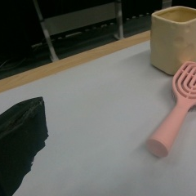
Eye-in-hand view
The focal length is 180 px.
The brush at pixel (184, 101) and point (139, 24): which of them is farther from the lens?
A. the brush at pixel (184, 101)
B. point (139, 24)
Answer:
B
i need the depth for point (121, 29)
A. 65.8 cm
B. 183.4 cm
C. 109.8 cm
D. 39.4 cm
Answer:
B
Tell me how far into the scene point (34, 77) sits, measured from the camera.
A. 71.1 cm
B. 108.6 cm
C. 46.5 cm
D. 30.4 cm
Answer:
C
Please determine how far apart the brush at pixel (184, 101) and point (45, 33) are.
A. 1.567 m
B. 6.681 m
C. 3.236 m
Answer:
A
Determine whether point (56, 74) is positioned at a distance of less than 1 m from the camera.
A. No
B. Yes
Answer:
B
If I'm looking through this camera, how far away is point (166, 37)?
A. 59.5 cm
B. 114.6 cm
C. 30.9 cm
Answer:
C
